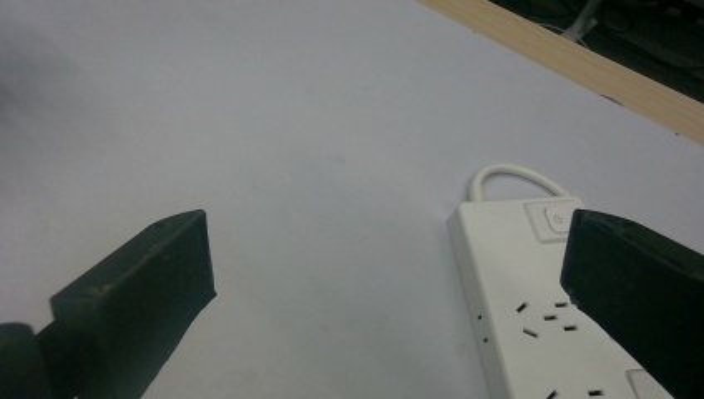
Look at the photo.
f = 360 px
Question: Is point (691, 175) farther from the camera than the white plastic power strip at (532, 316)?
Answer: yes

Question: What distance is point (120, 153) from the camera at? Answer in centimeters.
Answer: 26.9 cm

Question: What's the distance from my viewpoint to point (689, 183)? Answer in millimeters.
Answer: 279 mm

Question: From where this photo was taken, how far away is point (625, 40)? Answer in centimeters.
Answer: 140.5 cm

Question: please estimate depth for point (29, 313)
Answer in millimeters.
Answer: 207 mm

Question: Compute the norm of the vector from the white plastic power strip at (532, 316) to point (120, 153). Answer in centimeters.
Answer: 29.9 cm

